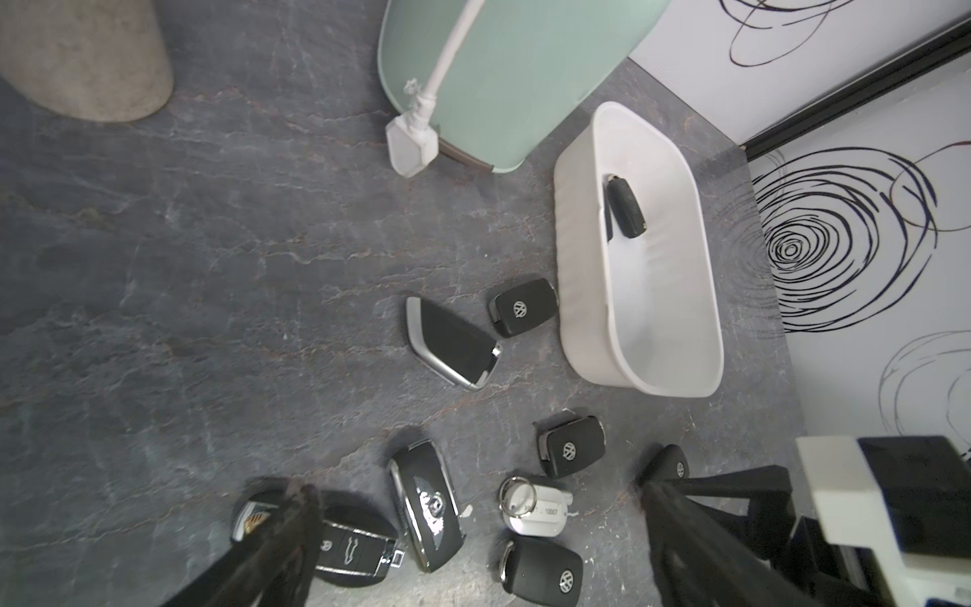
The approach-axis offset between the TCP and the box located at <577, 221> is 230 millimetres.
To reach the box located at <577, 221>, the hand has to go right.
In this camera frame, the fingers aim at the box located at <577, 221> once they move up.
